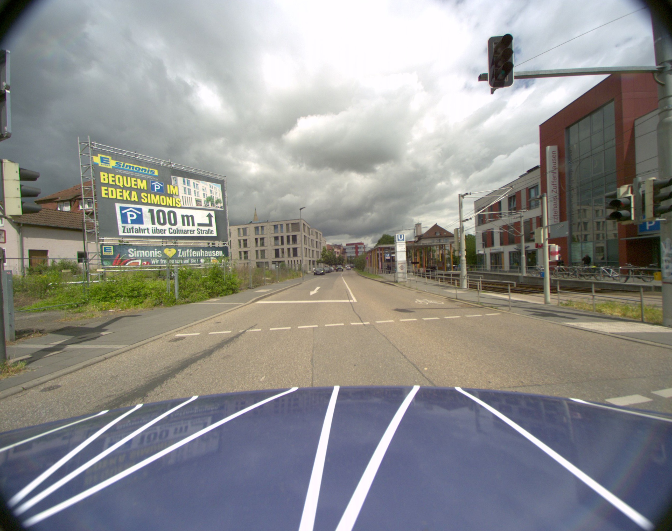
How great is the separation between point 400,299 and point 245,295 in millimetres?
8483

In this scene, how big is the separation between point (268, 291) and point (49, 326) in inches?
358

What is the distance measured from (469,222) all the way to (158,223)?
1804 cm

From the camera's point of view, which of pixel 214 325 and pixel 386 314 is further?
pixel 386 314

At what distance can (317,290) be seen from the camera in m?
16.0

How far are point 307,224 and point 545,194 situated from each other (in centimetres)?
5279

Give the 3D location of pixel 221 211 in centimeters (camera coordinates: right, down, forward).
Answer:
(-745, -362, 1520)

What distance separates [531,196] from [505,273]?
10.1 metres

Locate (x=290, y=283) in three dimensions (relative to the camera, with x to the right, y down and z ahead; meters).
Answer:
(-4.46, 1.47, 22.34)

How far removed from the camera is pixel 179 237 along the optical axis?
525 inches

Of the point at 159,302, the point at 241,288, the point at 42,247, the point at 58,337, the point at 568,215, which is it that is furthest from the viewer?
the point at 568,215

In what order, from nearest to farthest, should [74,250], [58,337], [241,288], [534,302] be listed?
[58,337], [534,302], [241,288], [74,250]

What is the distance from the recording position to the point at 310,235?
237 ft

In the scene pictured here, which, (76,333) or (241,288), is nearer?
(76,333)

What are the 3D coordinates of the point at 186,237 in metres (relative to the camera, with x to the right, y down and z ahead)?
(-8.71, -1.74, 13.59)

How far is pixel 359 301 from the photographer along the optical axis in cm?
1157

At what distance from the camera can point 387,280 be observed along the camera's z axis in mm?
25207

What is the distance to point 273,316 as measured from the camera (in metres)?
8.02

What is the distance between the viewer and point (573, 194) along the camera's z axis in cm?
2384

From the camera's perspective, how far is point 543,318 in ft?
24.2

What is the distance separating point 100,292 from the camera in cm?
988

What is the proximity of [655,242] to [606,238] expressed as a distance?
2598 millimetres
